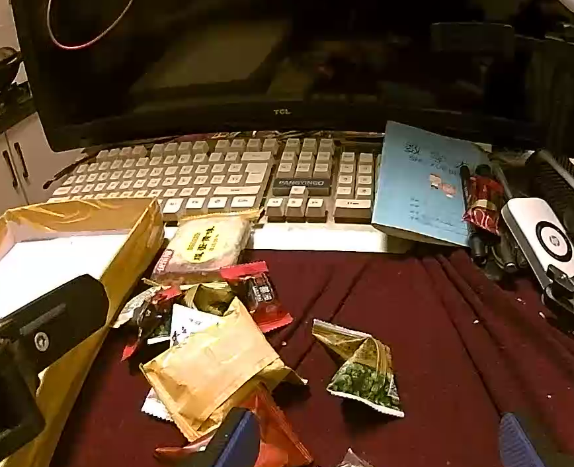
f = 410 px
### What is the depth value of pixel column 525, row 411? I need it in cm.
19.5 centimeters

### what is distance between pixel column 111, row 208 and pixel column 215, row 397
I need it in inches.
10.1 inches

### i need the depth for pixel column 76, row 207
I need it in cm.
39.4 centimeters

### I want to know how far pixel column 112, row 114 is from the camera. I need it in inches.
19.2 inches

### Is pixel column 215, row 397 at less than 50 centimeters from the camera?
Yep

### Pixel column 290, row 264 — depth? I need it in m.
0.338 meters

